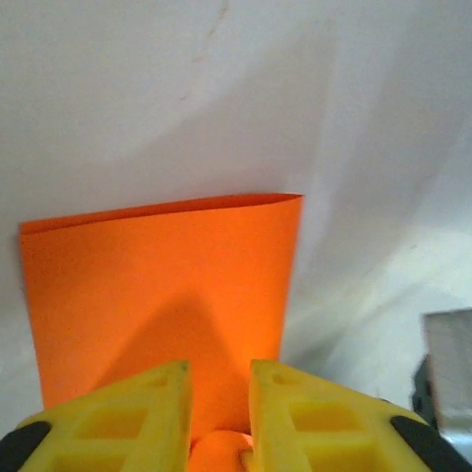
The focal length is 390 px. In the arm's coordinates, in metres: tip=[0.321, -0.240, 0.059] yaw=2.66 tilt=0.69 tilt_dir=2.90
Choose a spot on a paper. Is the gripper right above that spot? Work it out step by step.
Paper: pixel (154, 285)
Where the gripper would land: (133, 310)
Gap right in the image ≈ 0.009 m
Gap up in the image ≈ 0.007 m
Image right, in the arm's axes = (cos(yaw), sin(yaw)) = (cos(2.66), sin(2.66)) = (-0.886, 0.463)
Image up, in the arm's axes = (-sin(yaw), cos(yaw)) = (-0.463, -0.886)
Move = gap right * image right + gap up * image up = 0.009 * (-0.886, 0.463) + 0.007 * (-0.463, -0.886) = (-0.011, -0.002) m
Goal = tip + move = (0.321, -0.240) + (-0.011, -0.002) = (0.310, -0.242) m
Distance to move = sqrt((-0.011)^2 + (-0.002)^2) = 0.011 m
Lined up (within 0.02 m)? 0.011 < 0.02, so yes
